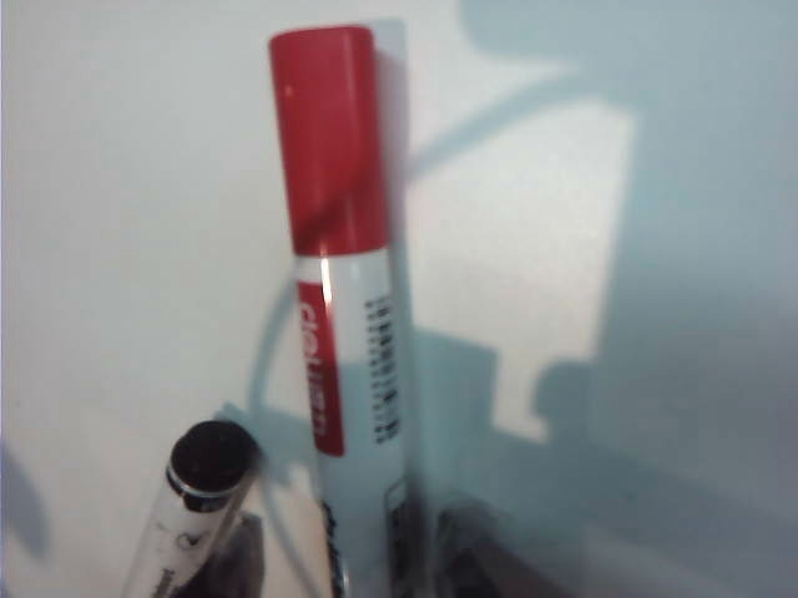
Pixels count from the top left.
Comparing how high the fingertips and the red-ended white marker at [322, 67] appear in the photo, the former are lower.
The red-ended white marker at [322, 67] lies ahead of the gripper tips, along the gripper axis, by 19 millimetres.
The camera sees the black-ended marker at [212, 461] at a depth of 113 millimetres.
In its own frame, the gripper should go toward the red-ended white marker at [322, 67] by 3 millimetres left and 68 millimetres up.
